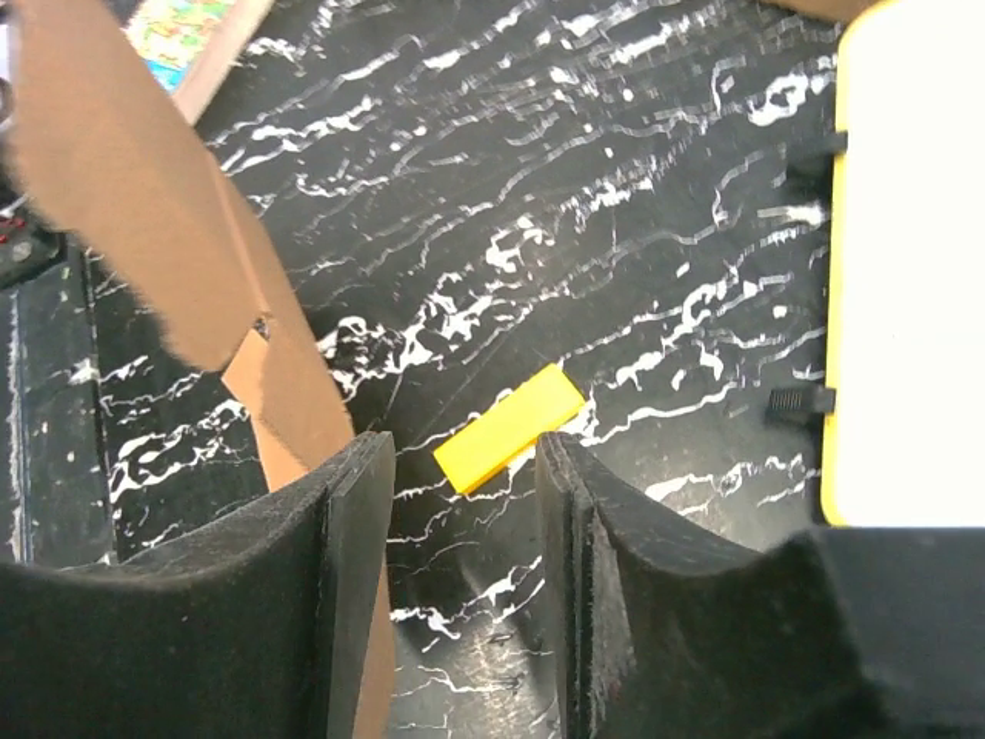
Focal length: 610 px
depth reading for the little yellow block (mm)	341
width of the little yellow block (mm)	30
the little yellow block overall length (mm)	87
